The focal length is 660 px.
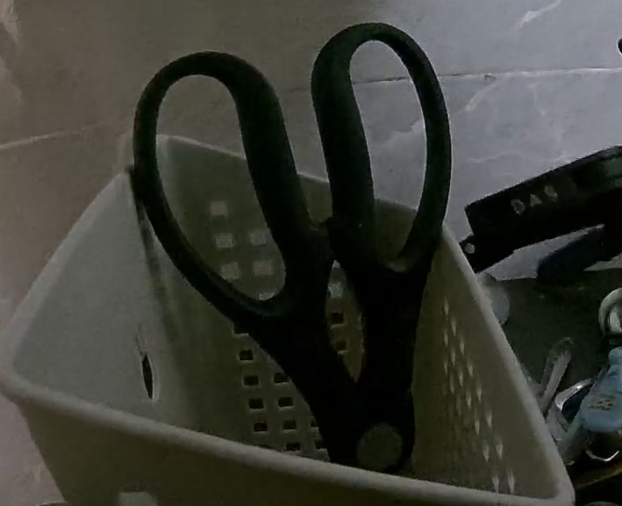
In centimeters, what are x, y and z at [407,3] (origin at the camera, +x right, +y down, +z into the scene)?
(5.3, -14.2, 35.5)

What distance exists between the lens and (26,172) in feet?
1.272

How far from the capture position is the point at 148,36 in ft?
1.174

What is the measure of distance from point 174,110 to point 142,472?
1.049 ft

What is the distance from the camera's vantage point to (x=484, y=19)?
35.9 cm

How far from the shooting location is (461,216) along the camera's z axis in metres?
0.409

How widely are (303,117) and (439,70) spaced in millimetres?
84

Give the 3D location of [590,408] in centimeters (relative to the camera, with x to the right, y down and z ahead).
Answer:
(11.6, 6.3, 25.2)

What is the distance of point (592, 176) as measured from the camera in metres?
0.267

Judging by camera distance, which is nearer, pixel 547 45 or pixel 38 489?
pixel 547 45

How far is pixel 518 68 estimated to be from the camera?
37.1cm

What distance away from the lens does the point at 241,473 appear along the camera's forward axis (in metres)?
0.083

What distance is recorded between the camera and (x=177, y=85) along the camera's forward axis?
373 mm

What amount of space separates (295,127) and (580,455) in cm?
23.9

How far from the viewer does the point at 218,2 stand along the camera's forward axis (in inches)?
13.86

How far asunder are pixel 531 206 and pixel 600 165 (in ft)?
0.121

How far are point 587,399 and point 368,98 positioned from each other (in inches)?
8.24

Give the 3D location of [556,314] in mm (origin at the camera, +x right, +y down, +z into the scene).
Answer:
(146, 35, 376)

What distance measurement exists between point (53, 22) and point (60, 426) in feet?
1.095
